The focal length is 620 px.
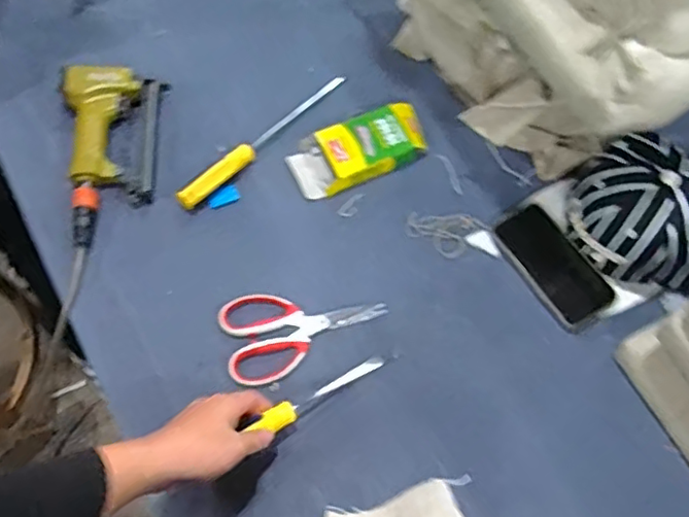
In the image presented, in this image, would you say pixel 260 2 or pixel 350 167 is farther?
pixel 260 2

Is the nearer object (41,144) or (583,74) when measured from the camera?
(583,74)

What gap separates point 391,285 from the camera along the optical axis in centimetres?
74.7

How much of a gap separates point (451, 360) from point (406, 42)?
0.462m

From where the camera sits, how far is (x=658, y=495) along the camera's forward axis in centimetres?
65.1

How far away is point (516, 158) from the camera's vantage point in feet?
2.685

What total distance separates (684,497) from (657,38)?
466 mm

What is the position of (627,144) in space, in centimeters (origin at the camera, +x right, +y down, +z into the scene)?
(33.0, -13.3, 72.4)

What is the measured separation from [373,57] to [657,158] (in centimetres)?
40.0

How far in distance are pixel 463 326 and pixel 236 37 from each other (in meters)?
0.545

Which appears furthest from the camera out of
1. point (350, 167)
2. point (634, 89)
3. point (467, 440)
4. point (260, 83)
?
point (260, 83)

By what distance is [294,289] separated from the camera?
0.744 metres

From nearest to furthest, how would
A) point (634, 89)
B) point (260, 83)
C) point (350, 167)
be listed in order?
point (634, 89) < point (350, 167) < point (260, 83)

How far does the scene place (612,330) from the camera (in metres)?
0.722

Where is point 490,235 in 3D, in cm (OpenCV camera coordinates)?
(18.4, -2.9, 78.0)

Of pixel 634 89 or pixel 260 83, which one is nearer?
pixel 634 89

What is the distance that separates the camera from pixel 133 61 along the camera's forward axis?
891 mm

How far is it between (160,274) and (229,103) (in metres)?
0.265

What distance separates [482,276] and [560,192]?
157mm

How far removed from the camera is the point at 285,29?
93.1 cm

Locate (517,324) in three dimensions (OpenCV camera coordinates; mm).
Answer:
(205, 79, 730)

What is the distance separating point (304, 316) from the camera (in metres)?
0.730

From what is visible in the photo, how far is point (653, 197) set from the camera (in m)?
0.680
